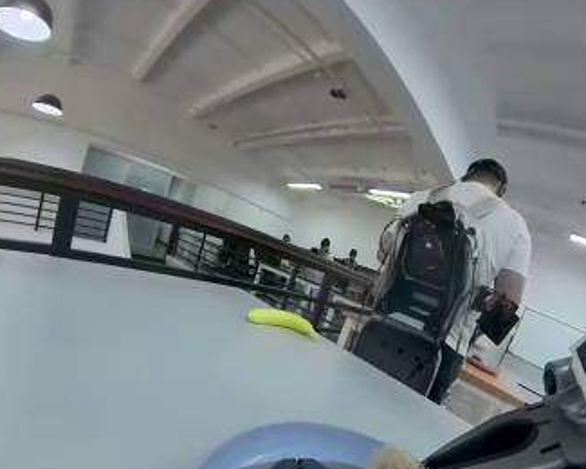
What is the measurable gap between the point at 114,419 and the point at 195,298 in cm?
50.2

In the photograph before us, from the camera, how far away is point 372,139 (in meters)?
4.81

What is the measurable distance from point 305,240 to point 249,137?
2.67 m

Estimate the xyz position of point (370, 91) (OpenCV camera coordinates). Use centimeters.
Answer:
(102.9, -201.4, 375.0)

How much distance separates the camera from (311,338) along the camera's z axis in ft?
2.15

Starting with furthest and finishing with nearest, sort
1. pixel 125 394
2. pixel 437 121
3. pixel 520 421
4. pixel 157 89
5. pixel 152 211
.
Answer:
pixel 157 89
pixel 437 121
pixel 152 211
pixel 125 394
pixel 520 421

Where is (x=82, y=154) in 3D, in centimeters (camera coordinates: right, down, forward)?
(-418.1, -189.5, 496.1)

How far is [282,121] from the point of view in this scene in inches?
217.91

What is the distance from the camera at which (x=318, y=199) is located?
21.514ft

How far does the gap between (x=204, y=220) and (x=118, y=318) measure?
2.067ft

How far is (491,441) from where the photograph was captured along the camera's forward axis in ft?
0.43

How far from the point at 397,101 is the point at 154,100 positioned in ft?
17.86

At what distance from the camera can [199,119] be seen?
6.26 metres

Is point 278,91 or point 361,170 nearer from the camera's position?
point 278,91

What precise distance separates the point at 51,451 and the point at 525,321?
5891mm

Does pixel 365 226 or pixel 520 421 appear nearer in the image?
pixel 520 421

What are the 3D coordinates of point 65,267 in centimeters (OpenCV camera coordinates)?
(-55.2, 4.4, 56.0)

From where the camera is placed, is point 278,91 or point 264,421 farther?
point 278,91

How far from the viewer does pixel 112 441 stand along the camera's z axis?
5.79 inches

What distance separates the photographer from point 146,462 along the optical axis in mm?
139

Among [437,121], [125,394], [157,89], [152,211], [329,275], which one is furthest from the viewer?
[157,89]

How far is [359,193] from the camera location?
604.6 centimetres

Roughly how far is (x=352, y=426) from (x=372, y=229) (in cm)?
571.3
